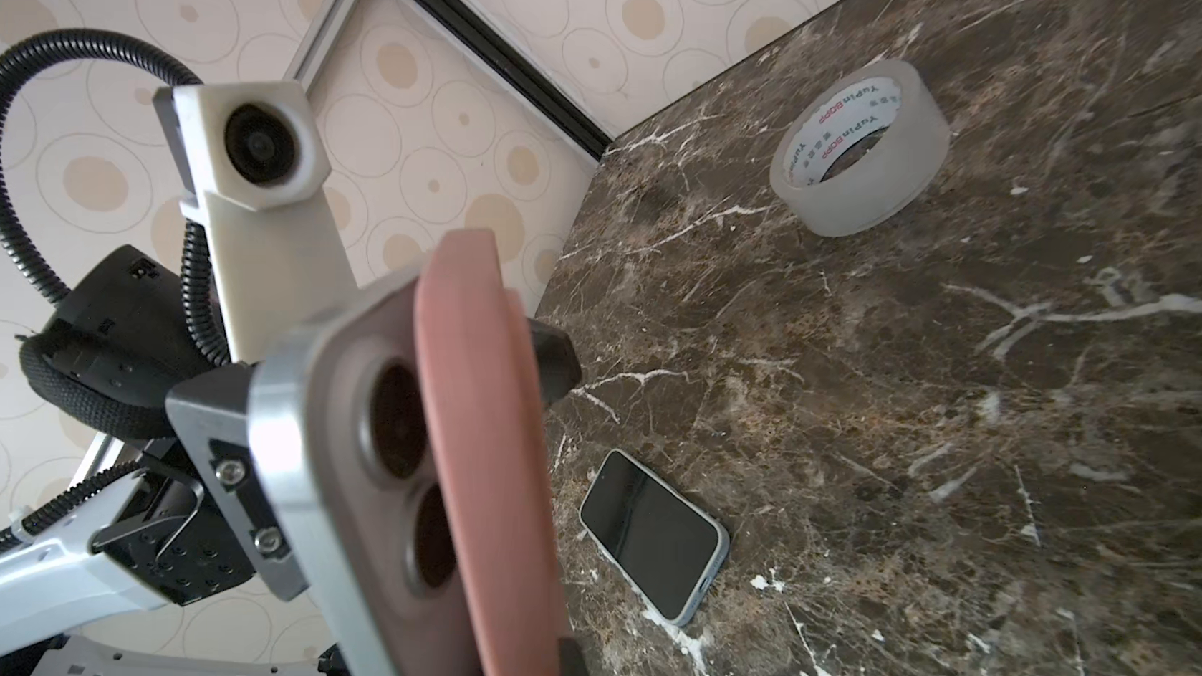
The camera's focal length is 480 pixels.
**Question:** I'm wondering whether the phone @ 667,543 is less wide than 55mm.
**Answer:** Nope.

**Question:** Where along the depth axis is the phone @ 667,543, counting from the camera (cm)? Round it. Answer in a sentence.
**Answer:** The phone @ 667,543 is at a depth of 36cm.

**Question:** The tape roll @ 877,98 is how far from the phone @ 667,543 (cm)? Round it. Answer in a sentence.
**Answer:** The distance separating the phone @ 667,543 and the tape roll @ 877,98 is roughly 33cm.

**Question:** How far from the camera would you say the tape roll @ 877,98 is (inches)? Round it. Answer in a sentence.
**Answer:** From the viewpoint of this photo, the tape roll @ 877,98 is 13in away.

